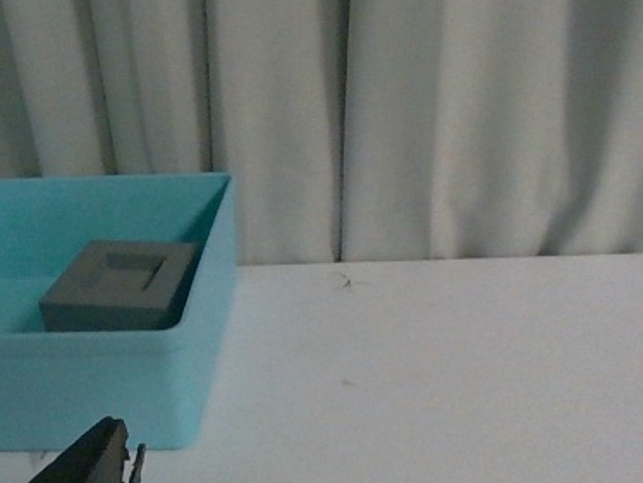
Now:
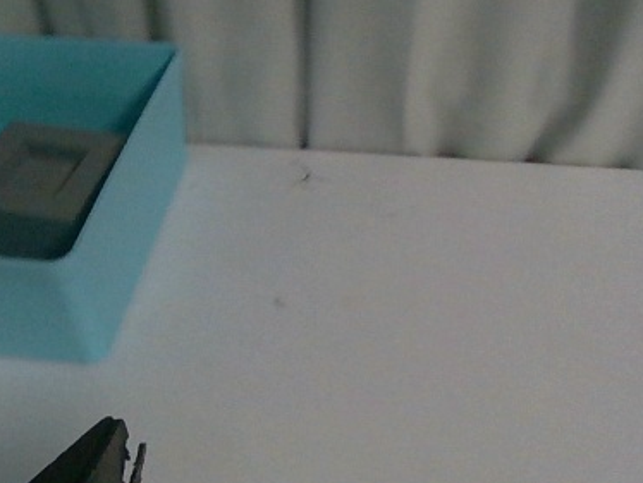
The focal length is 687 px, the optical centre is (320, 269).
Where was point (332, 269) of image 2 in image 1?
[389, 352]
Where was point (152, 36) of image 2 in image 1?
[208, 169]
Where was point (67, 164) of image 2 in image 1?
[147, 270]
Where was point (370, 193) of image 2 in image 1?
[408, 290]
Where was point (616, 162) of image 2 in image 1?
[616, 248]
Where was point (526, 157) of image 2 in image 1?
[538, 251]
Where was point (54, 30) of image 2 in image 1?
[122, 172]
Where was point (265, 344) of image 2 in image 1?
[342, 418]
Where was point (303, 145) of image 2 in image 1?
[338, 258]
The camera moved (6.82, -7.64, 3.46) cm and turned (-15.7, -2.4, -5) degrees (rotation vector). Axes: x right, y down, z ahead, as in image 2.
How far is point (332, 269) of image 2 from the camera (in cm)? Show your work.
Same point in image 1: (389, 352)
Lens distortion: small
With the camera's turn undone = (389, 352) rotated by (15.7, 2.4, 5) degrees = (419, 170)
Parallax in y = 170 - 269 = -99 px
Pixels from centre = 170 - 269 = -99 px
Depth = (focal length * move down - pixels from centre * move ahead) / parallax = (687 * (-7.64) - (-99) * 3.46) / (-99) = (-5248.68 - (-342.54)) / (-99) = -4906.14 / (-99) = 49.6 cm
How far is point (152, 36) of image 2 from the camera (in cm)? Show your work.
Same point in image 1: (208, 169)
Lens distortion: small
With the camera's turn undone = (208, 169) rotated by (15.7, 2.4, 5) degrees = (248, -44)
Parallax in x = 248 - 152 = 96 px
Pixels from centre = 248 - 320 = -72 px
Depth = (focal length * move right - pixels from centre * move ahead) / parallax = (687 * 6.82 - (-72) * 3.46) / 96 = (4685.34 - (-249.12)) / 96 = 4934.46 / 96 = 51.4 cm
